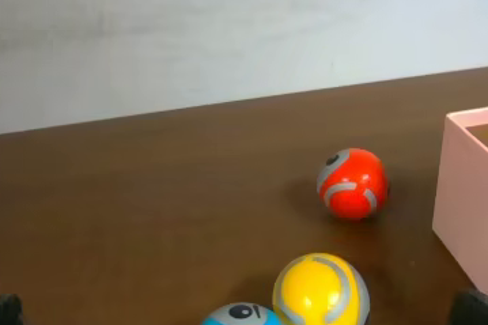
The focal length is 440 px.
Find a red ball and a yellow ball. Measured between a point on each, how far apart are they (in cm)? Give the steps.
Red ball: at (354, 182), depth ≈ 34.8 cm
Yellow ball: at (320, 288), depth ≈ 25.0 cm
Gap in the image plane ≈ 7.0 cm
Depth gap = 34.8 - 25.0 = 9.8 cm
Total distance = √(gap in the image plane² + depth gap²) = √(7.0² + 9.8²) = 12.0 cm
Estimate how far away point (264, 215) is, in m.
0.40
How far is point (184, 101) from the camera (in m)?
0.62
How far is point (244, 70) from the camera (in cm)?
60.3
